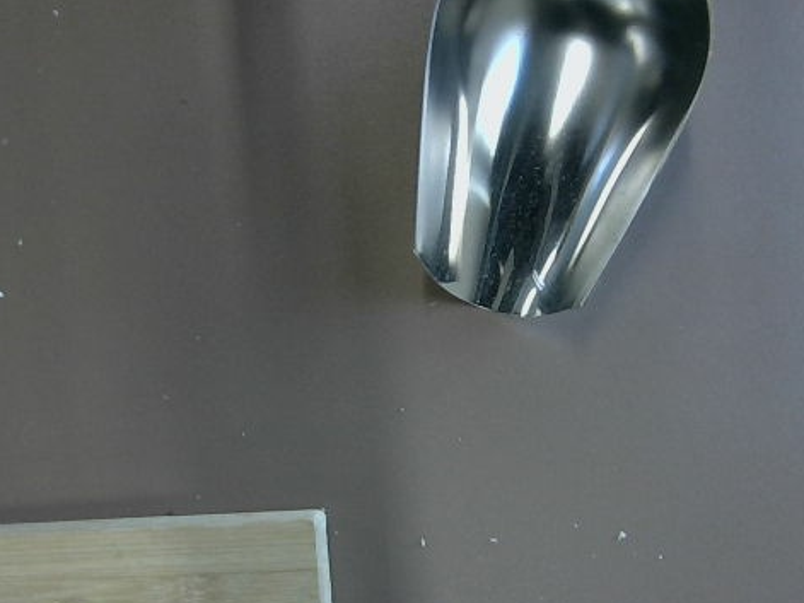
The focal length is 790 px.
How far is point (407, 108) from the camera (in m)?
0.32
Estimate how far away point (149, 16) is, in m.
0.33
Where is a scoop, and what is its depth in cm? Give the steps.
Position in the image: (559, 122)
Endpoints: (420, 118), (677, 135)
Size in pixels = sqrt((677 - 420)^2 + (135 - 118)^2) = 258 px
Real size: about 9.2 cm
Depth = focal length * real size / size in pixels = 790 * 9.2 / 258 = 28.2 cm
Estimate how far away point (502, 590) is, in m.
0.33
